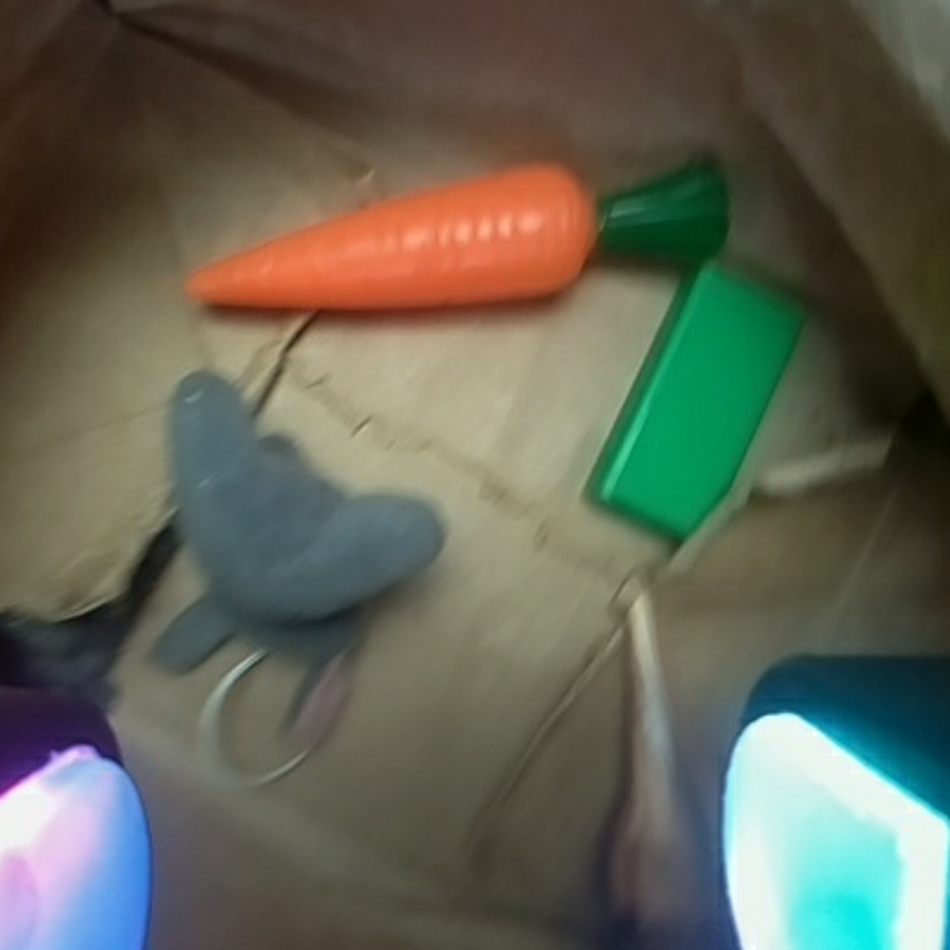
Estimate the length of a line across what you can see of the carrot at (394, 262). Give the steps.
Physical size ≈ 2.6 cm
Endpoints: (379, 202), (406, 310)
Size in the image = √((406 - 379)² + (310 - 202)²) = 111 px
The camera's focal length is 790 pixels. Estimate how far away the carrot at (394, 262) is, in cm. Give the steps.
Distance = focal length · physical size / size in the image = 790 · 2.6 / 111 = 18.5 cm
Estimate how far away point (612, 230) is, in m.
0.187
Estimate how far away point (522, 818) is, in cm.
19.4
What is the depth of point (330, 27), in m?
0.197
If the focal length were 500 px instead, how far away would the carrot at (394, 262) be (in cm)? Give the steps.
Distance = focal length · physical size / size in the image = 500 · 2.6 / 111 = 11.7 cm
